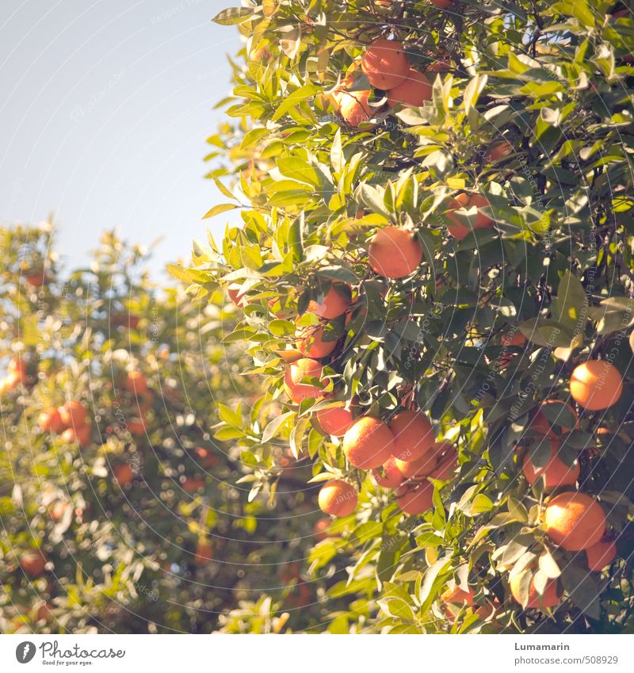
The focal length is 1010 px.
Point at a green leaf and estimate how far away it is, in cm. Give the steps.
Position in the image: (570, 303)
Edge pixels: (567, 269), (573, 330)
Size in pixels = √((573 − 567)² + (330 − 269)²) = 61 px
Actual size ≈ 7.1 cm
Depth = focal length × actual size / size in pixels = 1010 × 7.1 / 61 = 117.6 cm
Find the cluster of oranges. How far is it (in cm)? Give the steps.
Position in the image: (382, 78)
Edge pixels: (336, 108), (410, 66)
Size in pixels = √((410 − 336)² + (108 − 66)²) = 85 px
Actual size ≈ 11.2 cm
Depth = focal length × actual size / size in pixels = 1010 × 11.2 / 85 = 133.1 cm
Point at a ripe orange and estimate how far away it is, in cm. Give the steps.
Position in the image: (574, 521)
Edge pixels: (548, 505), (601, 537)
Size in pixels = √((601 − 548)² + (537 − 505)²) = 62 px
Actual size ≈ 7.5 cm
Depth = focal length × actual size / size in pixels = 1010 × 7.5 / 62 = 122.2 cm
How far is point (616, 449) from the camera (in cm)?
127.0
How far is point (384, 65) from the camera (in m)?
1.302
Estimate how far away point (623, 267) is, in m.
1.301
